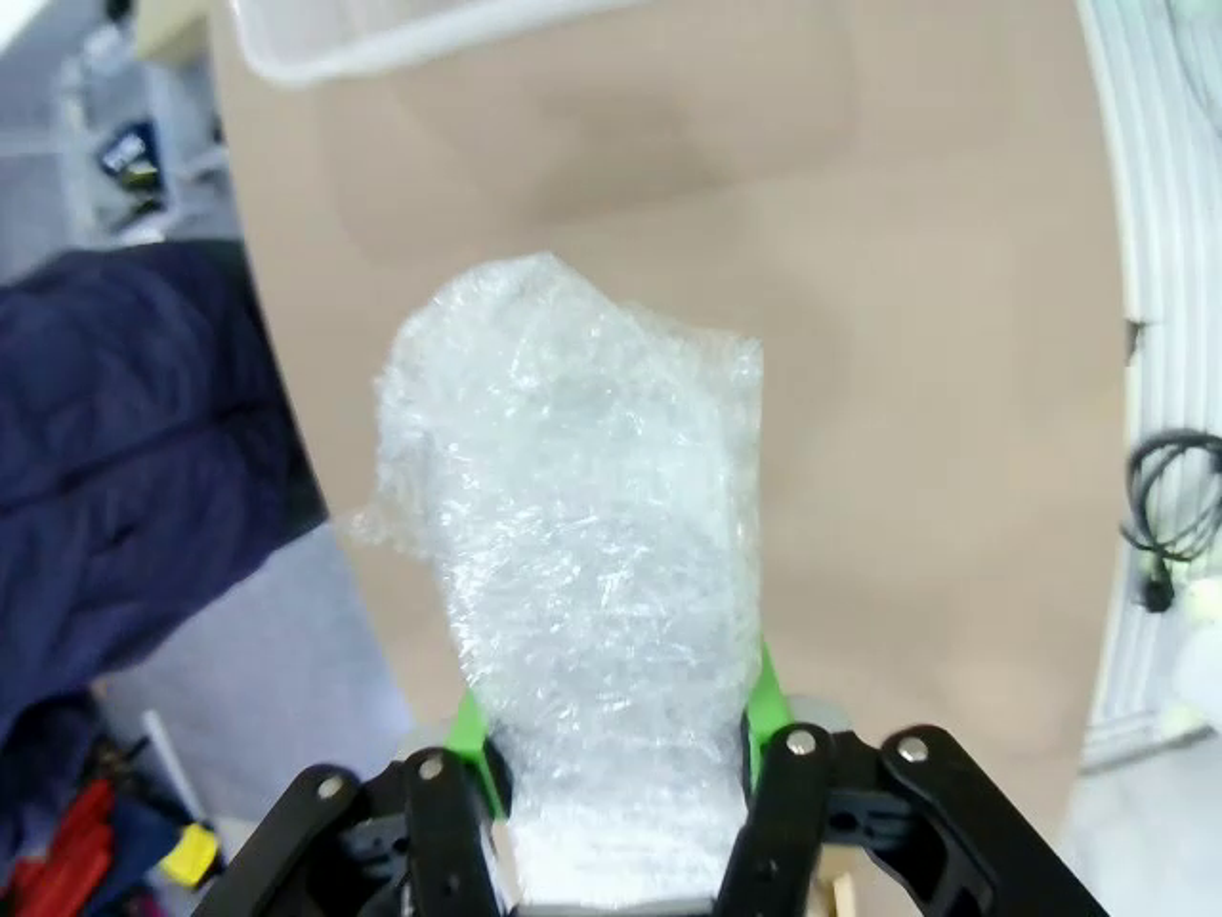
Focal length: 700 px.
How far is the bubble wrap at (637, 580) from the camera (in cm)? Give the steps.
Actual span ≈ 5.5 cm
Edge pixels: (439, 579), (756, 582)
Apparent span = √((756 − 439)² + (582 − 579)²) = 317 px
Distance = focal length × actual span / apparent span = 700 × 5.5 / 317 = 12.1 cm
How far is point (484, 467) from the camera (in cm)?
11.3
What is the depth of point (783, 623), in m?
0.489
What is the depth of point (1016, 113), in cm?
34.5
